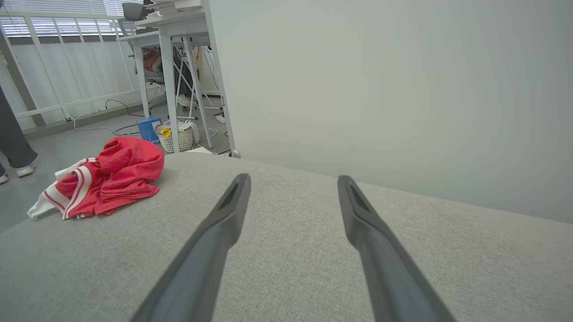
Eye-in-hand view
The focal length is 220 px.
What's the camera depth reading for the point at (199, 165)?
48.6 centimeters
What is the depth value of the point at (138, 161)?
38.5 centimeters
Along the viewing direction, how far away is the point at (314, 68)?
54.0 centimeters
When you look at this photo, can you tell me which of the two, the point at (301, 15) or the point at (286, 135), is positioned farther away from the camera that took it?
the point at (286, 135)
